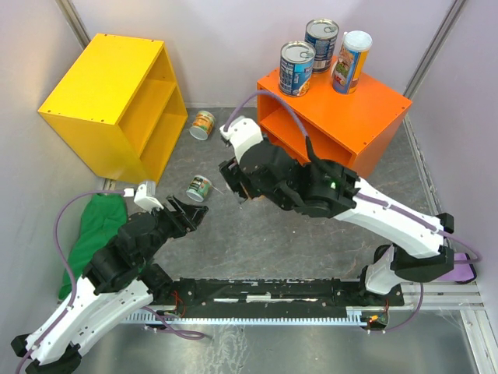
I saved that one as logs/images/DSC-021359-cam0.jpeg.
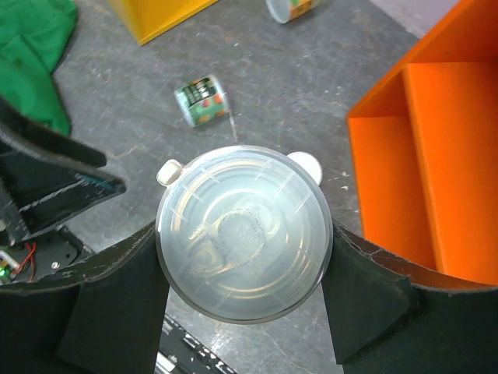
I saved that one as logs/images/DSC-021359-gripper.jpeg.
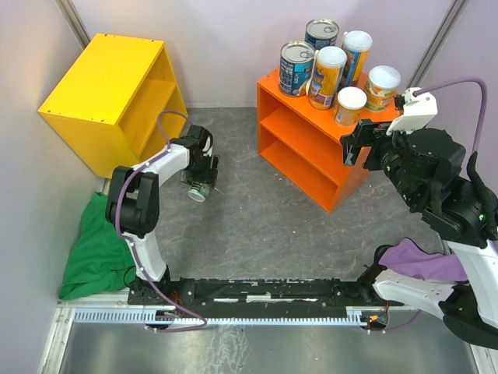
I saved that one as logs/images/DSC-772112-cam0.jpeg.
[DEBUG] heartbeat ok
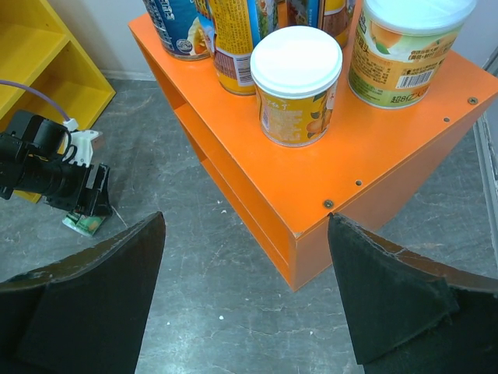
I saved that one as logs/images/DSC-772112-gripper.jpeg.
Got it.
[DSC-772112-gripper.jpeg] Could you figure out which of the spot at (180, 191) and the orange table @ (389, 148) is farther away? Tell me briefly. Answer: The spot at (180, 191) is farther.
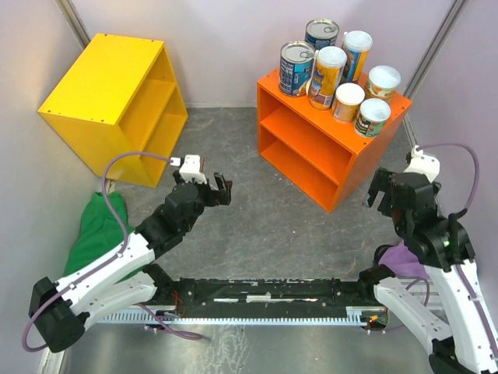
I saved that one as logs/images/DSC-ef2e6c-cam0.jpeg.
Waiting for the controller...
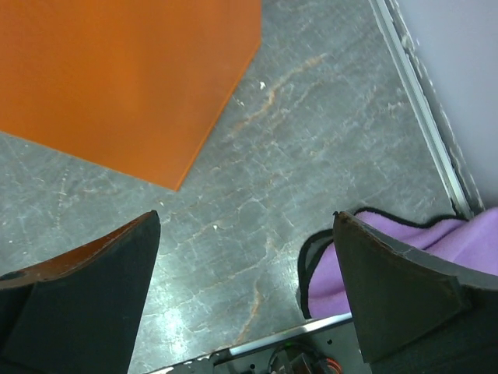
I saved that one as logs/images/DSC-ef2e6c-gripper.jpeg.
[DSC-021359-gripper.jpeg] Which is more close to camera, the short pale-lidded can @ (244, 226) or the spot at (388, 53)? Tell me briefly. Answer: It's the short pale-lidded can @ (244, 226).
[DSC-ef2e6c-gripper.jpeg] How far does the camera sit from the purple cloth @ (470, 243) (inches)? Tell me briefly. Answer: 14.0 inches from the camera.
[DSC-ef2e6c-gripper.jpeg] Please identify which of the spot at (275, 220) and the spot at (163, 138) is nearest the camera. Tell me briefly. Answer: Looks like the spot at (163, 138).
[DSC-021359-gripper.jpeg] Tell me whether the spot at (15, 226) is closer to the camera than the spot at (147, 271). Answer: no
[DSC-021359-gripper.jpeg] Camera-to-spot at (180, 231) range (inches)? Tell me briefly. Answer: Maybe 4.4 inches.
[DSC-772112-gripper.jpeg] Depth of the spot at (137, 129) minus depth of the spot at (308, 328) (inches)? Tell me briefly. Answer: About 9.4 inches further away.
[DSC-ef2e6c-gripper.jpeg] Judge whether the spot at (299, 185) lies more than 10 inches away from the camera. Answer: yes
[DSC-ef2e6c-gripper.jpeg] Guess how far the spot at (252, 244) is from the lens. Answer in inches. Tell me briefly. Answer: Somewhere near 15.8 inches.
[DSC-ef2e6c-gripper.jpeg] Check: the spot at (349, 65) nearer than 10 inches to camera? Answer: no
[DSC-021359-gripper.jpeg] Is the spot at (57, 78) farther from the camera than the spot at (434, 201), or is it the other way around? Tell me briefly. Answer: The more distant is the spot at (57, 78).
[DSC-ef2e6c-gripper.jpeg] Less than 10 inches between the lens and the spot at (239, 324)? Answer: no
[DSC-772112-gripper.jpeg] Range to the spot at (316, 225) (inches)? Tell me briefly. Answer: Approximately 9.6 inches.
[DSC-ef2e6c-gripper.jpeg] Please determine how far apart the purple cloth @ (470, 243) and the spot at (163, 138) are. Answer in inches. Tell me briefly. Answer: Looks like 14.5 inches.
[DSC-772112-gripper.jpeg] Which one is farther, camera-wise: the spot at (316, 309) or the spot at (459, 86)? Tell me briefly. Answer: the spot at (316, 309)
